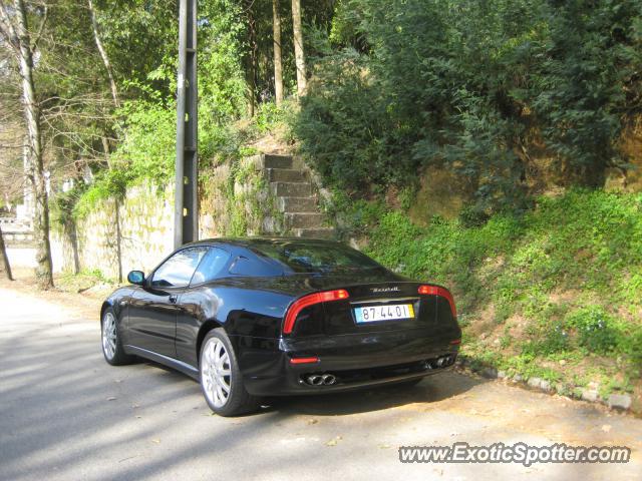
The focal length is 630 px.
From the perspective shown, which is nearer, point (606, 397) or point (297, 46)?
point (606, 397)

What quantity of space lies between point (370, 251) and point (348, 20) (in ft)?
16.5

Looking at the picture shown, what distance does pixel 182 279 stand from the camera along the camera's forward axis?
19.9 ft

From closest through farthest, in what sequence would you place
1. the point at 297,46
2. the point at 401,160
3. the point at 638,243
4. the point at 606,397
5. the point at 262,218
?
the point at 606,397
the point at 638,243
the point at 401,160
the point at 262,218
the point at 297,46

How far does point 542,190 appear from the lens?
26.1 feet

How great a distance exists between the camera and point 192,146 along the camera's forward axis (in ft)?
34.6

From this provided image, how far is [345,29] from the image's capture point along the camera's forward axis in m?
14.1

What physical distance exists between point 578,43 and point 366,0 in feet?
12.7

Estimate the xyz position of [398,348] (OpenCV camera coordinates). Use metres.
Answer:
(0.59, 0.82, 4.78)

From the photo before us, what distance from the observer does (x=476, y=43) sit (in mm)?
7785

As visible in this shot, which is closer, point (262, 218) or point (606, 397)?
point (606, 397)

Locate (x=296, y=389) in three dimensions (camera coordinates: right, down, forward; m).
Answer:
(-0.18, 1.07, 4.54)

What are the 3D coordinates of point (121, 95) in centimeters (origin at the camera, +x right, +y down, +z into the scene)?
(-748, -545, 2372)

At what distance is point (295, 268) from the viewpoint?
5.23 m

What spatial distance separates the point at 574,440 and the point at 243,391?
2.39 m

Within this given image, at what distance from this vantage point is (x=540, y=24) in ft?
24.4

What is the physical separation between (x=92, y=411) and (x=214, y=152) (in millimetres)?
9346

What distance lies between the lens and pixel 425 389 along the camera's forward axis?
5.68 meters

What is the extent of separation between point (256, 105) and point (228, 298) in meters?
16.0

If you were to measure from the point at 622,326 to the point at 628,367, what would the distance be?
554 mm

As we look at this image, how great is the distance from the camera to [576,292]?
6.55m

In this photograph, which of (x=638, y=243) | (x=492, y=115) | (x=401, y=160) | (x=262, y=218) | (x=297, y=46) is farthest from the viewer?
(x=297, y=46)

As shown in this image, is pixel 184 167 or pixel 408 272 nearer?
pixel 408 272
